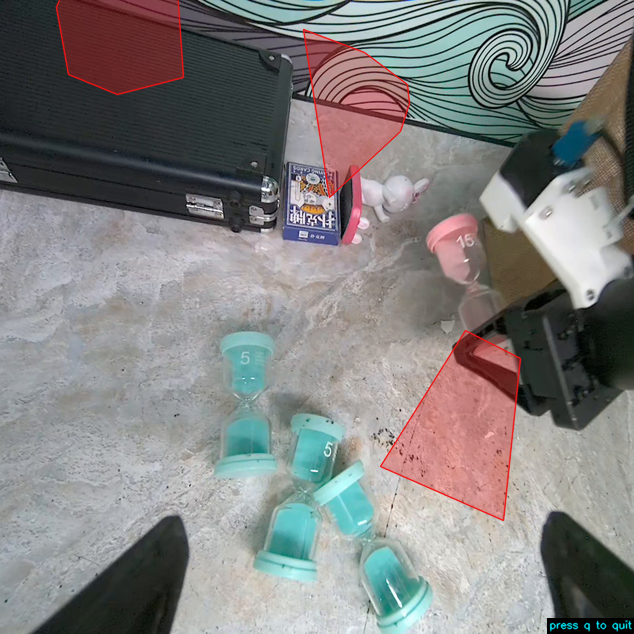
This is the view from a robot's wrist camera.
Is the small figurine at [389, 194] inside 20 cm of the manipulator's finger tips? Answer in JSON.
{"value": false}

